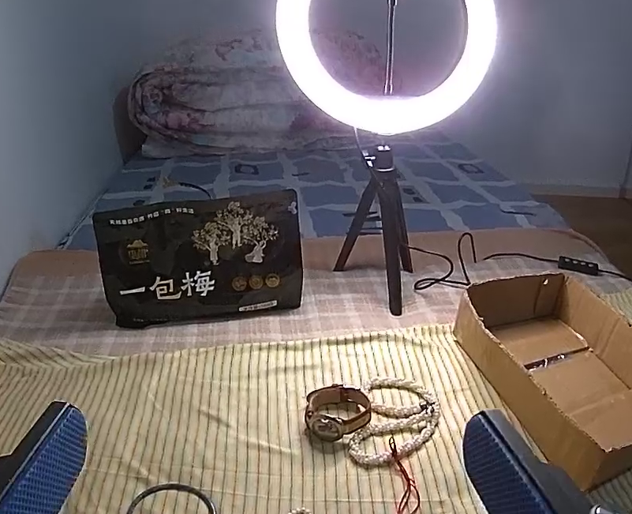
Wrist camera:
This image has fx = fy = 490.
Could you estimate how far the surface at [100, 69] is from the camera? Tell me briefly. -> Close to 106.7 centimeters.
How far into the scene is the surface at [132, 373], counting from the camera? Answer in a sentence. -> I'd say 47.3 centimeters.
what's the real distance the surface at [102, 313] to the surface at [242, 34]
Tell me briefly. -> 97.8 centimeters
